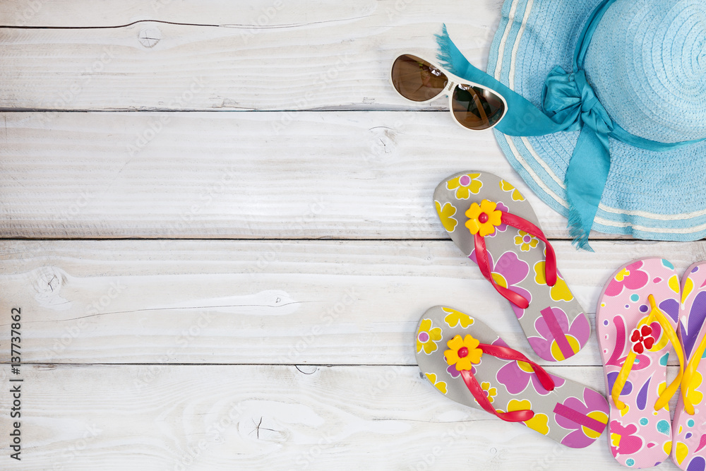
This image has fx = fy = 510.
- What distance separates the white sunglasses frame from the camera? Give it in millimeters.
- 575 millimeters
- Looking at this photo, what's the depth of the gray flip flop with flowers at (x=504, y=379)? Give it in millimeters.
- 618 millimeters
- what is distance of the sunglasses to the camera
Give it in millimeters.
- 577 millimeters
- how about point (x=267, y=337), is it farther than 1000 millimeters from the camera
(yes/no)
- No
- How long would a straight line from the sunglasses at (x=443, y=82) to the gray flip flop with flowers at (x=504, y=379) be? Give it in millimeters.
- 361 millimeters
- Say how far the ribbon tail at (x=516, y=102) is from the white sunglasses frame at (x=448, y=89). Give it in millimeters.
- 78 millimeters
- What is the Euclidean distance between point (x=173, y=188) and point (x=267, y=337)? Give it in millimeters.
- 211 millimeters
